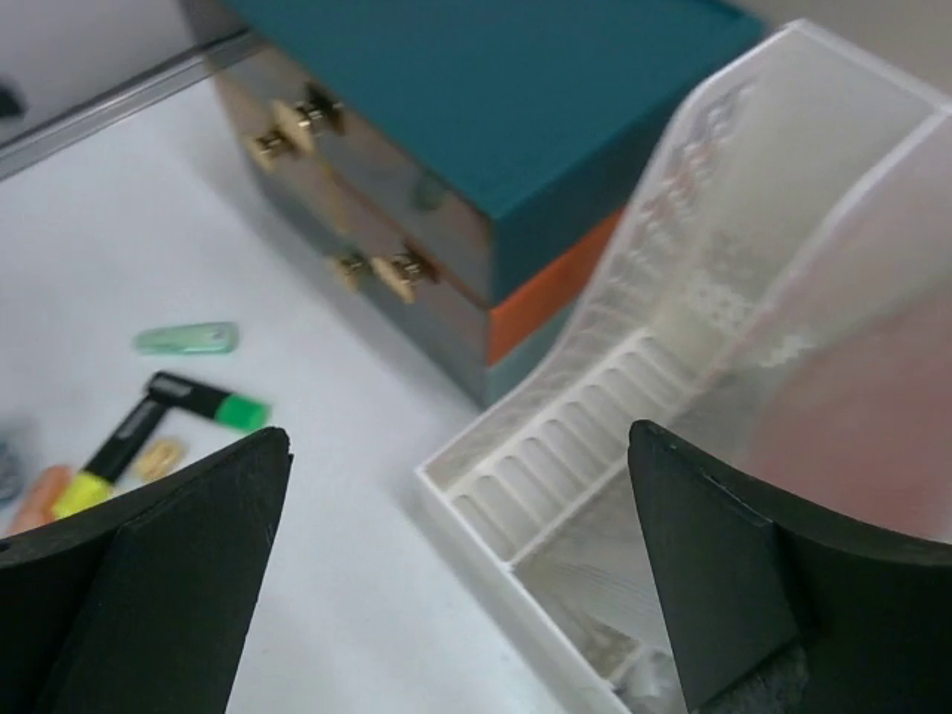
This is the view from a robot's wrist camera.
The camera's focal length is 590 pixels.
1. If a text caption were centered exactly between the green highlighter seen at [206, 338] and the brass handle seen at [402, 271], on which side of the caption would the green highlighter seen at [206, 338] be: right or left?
left
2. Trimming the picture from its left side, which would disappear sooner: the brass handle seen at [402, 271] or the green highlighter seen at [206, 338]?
the green highlighter
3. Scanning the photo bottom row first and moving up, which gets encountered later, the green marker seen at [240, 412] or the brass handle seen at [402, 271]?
the brass handle
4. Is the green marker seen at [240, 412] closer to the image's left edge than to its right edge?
yes
